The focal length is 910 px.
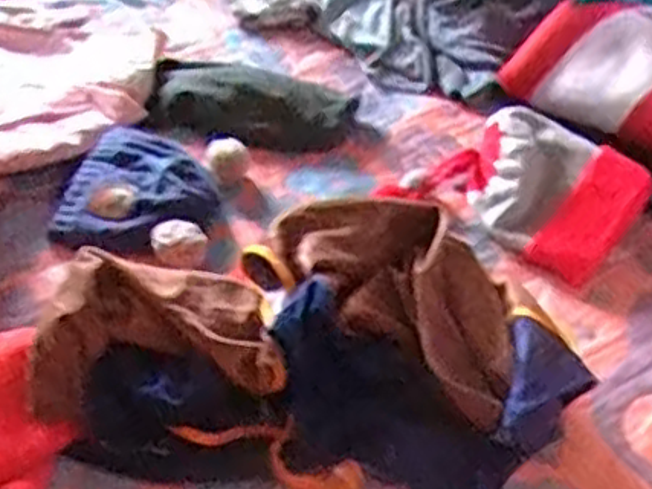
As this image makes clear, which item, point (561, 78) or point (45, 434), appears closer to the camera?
point (45, 434)

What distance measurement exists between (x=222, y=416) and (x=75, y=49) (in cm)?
62.4

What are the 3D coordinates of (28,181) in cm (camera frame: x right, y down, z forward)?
(-30.3, -6.5, 91.5)

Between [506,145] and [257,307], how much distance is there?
1.111 ft

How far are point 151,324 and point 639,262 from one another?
470 millimetres

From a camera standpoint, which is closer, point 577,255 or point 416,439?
point 416,439

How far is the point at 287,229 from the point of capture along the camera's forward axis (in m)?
0.750

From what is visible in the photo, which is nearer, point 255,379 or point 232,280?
point 255,379

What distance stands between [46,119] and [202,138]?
0.603ft

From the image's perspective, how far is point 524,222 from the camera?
88.0 cm

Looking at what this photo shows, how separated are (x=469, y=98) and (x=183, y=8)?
0.411 metres

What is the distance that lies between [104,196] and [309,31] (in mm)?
422

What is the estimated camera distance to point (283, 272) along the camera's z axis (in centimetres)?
73.5

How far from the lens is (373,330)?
2.338 feet

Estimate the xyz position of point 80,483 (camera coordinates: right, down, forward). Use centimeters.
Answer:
(-18.1, 17.6, 66.4)

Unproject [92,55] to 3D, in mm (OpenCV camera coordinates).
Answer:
(-287, -232, 1105)

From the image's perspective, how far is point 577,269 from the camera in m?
0.851

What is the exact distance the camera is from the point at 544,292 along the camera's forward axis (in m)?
0.854

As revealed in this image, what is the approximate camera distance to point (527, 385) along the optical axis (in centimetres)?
67.3

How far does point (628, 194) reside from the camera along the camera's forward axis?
84.9cm

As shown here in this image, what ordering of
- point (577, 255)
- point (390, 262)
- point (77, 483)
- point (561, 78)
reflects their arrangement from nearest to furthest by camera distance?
1. point (77, 483)
2. point (390, 262)
3. point (577, 255)
4. point (561, 78)

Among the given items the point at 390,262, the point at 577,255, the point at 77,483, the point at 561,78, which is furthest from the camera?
the point at 561,78

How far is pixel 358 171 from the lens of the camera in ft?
3.263
